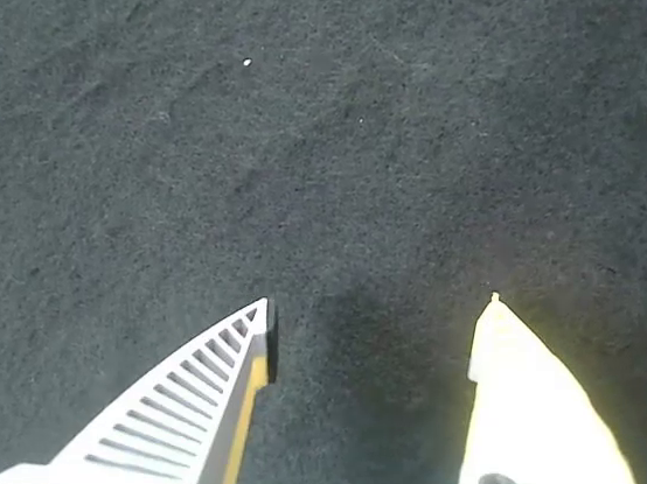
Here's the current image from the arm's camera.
Question: Which of pixel (5, 186) and pixel (510, 261) is at the front, depth-wise?
Answer: Pixel (510, 261).

Question: is the camera less than 20 centimetres away from pixel (522, 359)
Answer: Yes.

Question: Which one is closer to the lens, pixel (91, 332) or pixel (103, 430), in this image?
Answer: Pixel (103, 430).

